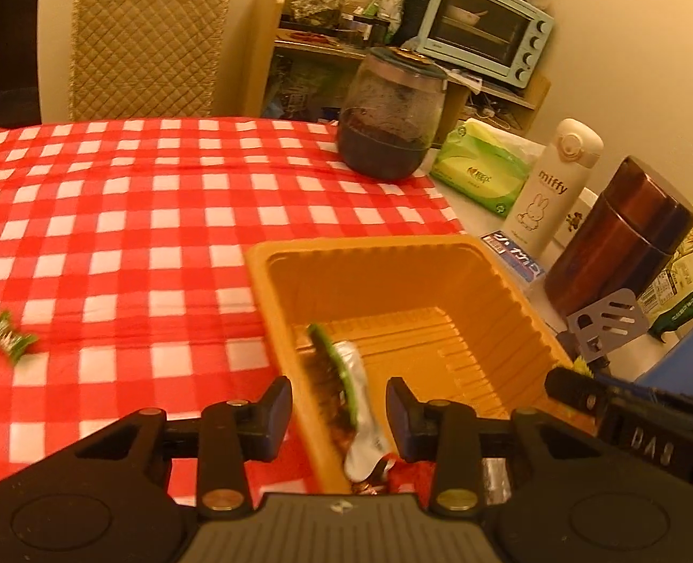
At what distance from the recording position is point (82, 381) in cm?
22.0

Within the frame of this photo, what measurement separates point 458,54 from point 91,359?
3.885 ft

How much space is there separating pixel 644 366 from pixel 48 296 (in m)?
0.644

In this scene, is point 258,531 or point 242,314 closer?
point 258,531

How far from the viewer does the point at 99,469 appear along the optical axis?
6.0cm

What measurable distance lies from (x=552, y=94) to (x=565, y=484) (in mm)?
1357

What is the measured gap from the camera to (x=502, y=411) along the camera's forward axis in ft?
0.978

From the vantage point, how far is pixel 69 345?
0.766 feet

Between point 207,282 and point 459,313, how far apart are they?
22.0 cm

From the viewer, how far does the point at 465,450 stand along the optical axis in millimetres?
76

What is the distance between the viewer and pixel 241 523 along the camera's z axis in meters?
0.053

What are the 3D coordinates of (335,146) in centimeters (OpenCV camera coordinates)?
(-1.5, -19.1, 54.6)

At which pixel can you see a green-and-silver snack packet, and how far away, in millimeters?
(349, 397), 242 millimeters

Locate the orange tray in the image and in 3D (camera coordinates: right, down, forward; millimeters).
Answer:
[265, 257], at (-52, -16, 256)

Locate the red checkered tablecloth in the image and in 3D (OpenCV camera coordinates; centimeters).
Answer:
(110, 217), at (-22.6, -6.3, 33.2)

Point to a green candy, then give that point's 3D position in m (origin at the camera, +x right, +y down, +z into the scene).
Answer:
(9, 337), at (-0.238, 0.039, 0.206)

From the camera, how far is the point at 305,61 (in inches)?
46.49

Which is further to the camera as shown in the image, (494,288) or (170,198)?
(170,198)

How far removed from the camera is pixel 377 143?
46.6cm

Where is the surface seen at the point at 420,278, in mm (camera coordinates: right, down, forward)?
(63, -3, 336)

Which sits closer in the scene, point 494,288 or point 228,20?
point 494,288
